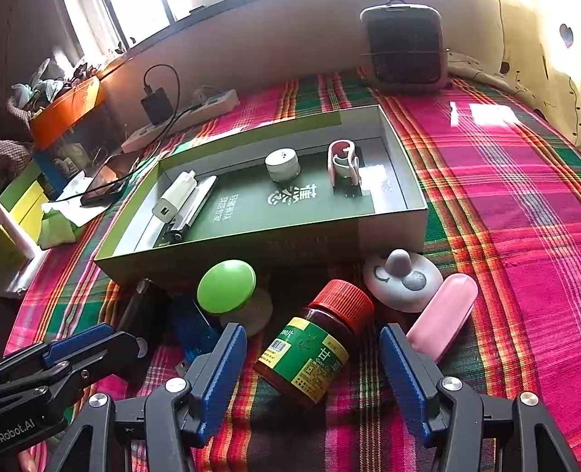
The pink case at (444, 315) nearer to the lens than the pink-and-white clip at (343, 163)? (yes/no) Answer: yes
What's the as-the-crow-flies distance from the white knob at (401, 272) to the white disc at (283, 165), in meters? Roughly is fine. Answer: It comes to 0.14 m.
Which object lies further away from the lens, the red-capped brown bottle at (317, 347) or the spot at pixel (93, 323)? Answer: The spot at pixel (93, 323) is the more distant one.
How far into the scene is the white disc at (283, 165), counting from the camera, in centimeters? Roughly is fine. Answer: Depth: 23 cm.
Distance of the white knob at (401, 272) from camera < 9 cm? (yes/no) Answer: no
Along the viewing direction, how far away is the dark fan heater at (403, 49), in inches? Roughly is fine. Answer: Roughly 11 in.
